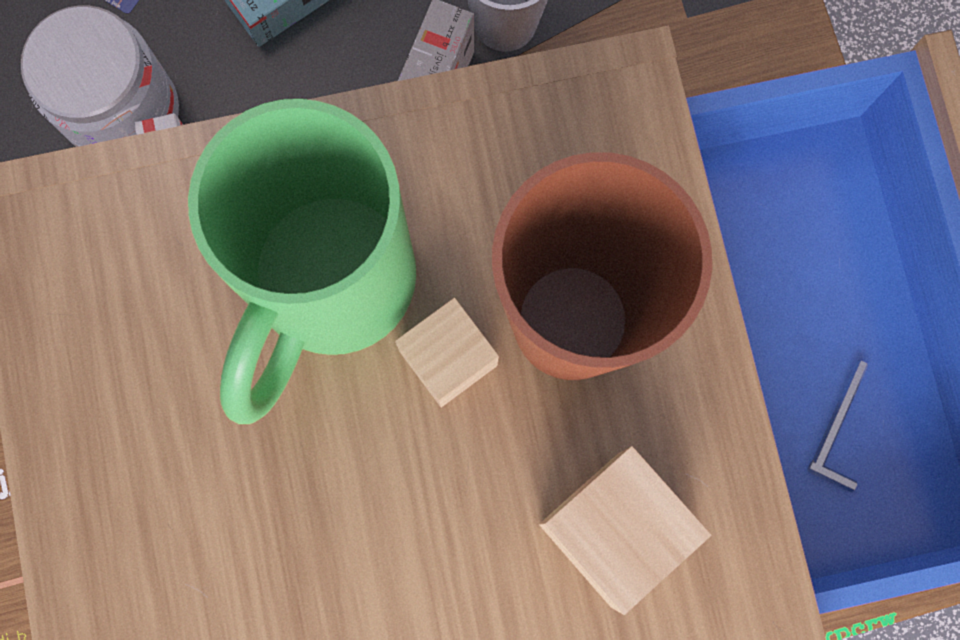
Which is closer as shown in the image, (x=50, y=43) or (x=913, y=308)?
(x=913, y=308)

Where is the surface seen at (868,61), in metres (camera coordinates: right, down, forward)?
(0.170, -0.113, 0.526)

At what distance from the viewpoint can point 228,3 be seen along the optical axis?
34.75 inches

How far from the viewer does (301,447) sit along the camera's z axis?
46.8 cm

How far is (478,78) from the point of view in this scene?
1.617 ft

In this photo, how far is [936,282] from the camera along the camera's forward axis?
53.8 cm

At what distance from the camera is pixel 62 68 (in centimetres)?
78.2

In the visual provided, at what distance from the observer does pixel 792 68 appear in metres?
0.893

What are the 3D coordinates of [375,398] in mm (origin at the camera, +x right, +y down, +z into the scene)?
(-41, 31, 471)

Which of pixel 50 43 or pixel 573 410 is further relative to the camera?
pixel 50 43

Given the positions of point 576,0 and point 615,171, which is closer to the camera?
point 615,171

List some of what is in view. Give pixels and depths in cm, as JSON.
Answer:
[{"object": "cup", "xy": [600, 264], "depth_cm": 46.3}, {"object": "mug", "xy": [300, 234], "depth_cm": 47.8}]

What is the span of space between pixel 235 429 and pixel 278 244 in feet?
0.245

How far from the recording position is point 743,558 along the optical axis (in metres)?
0.461

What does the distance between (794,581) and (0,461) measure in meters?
0.593

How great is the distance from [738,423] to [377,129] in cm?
18.6

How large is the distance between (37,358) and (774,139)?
13.76 inches

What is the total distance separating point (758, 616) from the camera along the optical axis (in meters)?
0.458
